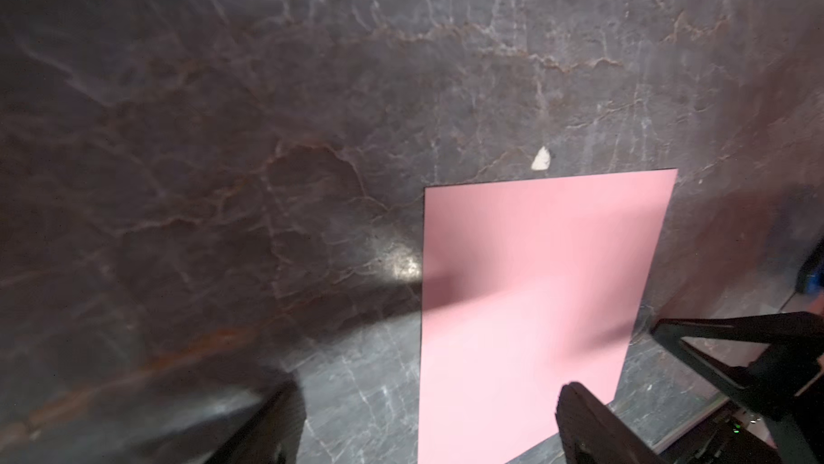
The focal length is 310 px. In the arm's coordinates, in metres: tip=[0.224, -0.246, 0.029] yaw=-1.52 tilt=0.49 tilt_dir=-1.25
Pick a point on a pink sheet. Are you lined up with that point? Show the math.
Pink sheet: at (538, 252)
Where the gripper would land: (406, 355)
Error right in the image ≈ 0.060 m
Error up in the image ≈ 0.026 m
Image right, in the arm's axes = (cos(yaw), sin(yaw)) = (cos(-1.52), sin(-1.52)) = (0.051, -0.999)
Image up, in the arm's axes = (-sin(yaw), cos(yaw)) = (0.999, 0.051)
Move = error right × image right + error up × image up = 0.060 × (0.051, -0.999) + 0.026 × (0.999, 0.051) = (0.029, -0.059) m
New position = tip + move = (0.224, -0.246) + (0.029, -0.059) = (0.253, -0.305) m
Distance to move = √(0.029² + (-0.059)²) = 0.066 m
Lined up (within 0.02 m)? 0.066 ≥ 0.02, so no
